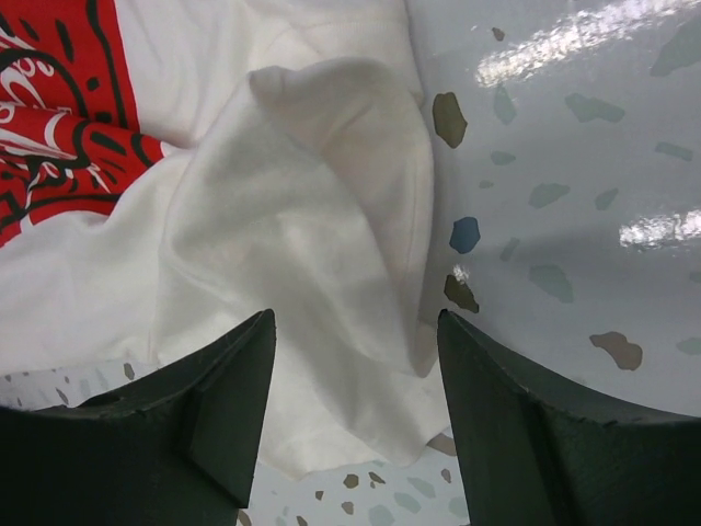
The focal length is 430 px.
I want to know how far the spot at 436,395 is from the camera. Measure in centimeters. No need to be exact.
about 20 cm

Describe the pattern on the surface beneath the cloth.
It has a terrazzo-style pattern of scattered irregular chips in brown, blue and grey-green on a pale background.

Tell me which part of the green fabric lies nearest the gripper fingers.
The fabric isn't green; it's white with a red print, and a plain white part is nearest the fingers.

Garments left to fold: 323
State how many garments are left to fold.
323 garments

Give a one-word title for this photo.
Laundry

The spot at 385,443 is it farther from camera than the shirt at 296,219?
yes

